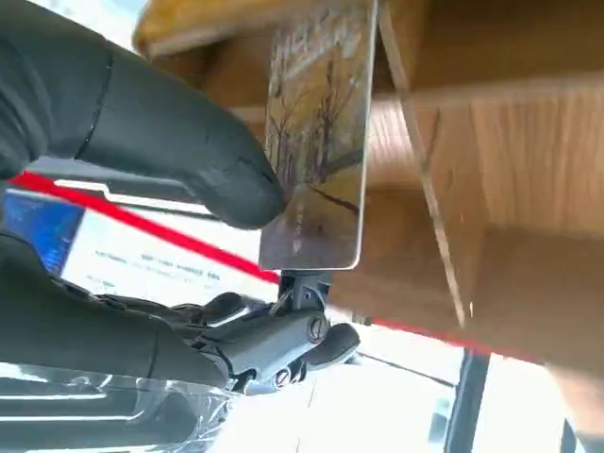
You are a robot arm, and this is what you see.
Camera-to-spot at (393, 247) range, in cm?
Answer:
The spot at (393, 247) sits about 27.4 cm away.
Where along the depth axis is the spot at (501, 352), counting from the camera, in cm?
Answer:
Its depth is about 23.6 cm.
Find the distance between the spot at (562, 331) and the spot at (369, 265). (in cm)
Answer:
I get 11.5 cm.
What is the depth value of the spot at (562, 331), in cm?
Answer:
Looks like 22.3 cm.
